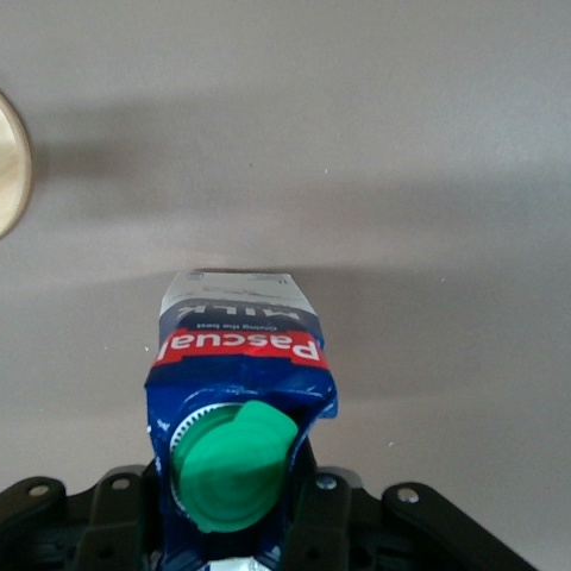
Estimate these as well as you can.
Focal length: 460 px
camera depth of the green cap - 11.5 centimetres.
grip width for the green cap - 2.9 centimetres.
